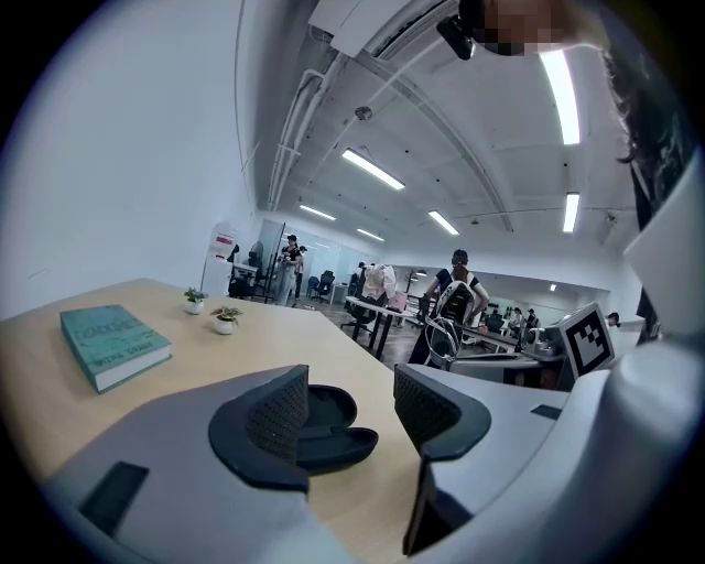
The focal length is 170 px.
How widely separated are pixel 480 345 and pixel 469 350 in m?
1.021

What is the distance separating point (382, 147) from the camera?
2793mm

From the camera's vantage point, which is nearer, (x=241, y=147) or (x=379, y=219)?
(x=241, y=147)

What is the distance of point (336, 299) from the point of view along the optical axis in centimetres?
537.8

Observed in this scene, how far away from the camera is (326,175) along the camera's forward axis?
423.4 cm

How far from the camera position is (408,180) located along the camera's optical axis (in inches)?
142.43

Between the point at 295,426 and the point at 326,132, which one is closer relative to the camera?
the point at 295,426

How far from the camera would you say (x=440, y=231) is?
16.851 ft

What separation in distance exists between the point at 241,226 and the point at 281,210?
1944mm

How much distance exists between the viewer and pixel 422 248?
529.3cm

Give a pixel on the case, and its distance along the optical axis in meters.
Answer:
(326, 424), 0.205 meters

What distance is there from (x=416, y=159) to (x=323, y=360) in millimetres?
3920

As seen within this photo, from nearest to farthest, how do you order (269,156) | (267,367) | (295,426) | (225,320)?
(295,426), (267,367), (225,320), (269,156)

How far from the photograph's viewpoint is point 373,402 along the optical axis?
308mm

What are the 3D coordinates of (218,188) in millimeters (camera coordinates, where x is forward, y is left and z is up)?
(1368, 1446, 1010)

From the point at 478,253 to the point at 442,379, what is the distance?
6016 millimetres

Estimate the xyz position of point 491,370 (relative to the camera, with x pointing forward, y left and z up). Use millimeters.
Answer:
(132, -145, -93)

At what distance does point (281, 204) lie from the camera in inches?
192.23
